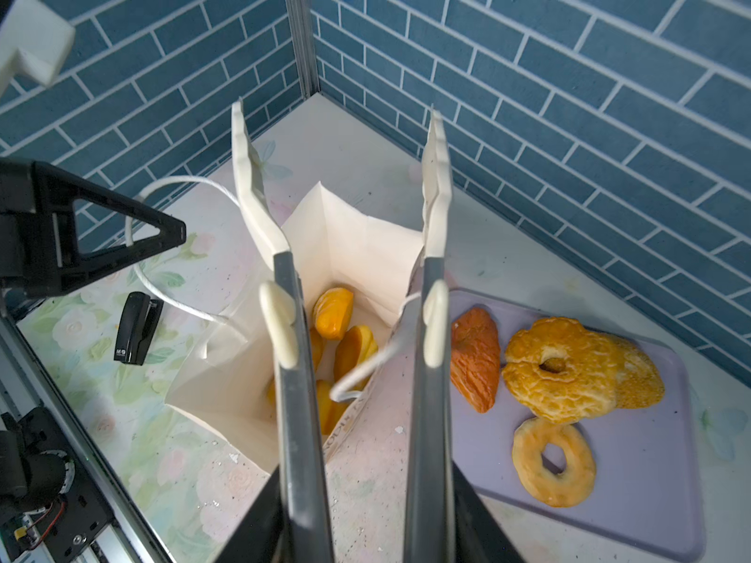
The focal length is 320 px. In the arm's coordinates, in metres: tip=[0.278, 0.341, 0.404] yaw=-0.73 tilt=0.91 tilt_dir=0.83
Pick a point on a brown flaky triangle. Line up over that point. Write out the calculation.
Brown flaky triangle: at (476, 358)
Where the gripper would land: (356, 461)
Gap right in the image ≈ 0.172 m
Gap up in the image ≈ 0.123 m
Image right, in the arm's axes = (cos(yaw), sin(yaw)) = (cos(-0.73), sin(-0.73)) = (0.745, -0.667)
Image up, in the arm's axes = (-sin(yaw), cos(yaw)) = (0.667, 0.745)
Move = gap right · image right + gap up · image up = 0.172 · (0.745, -0.667) + 0.123 · (0.667, 0.745) = (0.210, -0.023) m
New position = tip + move = (0.278, 0.341) + (0.210, -0.023) = (0.488, 0.318) m
Length of the move = √(0.210² + (-0.023)²) = 0.211 m
Lined up before moving (within 0.02 m)? 0.211 ≥ 0.02, so no
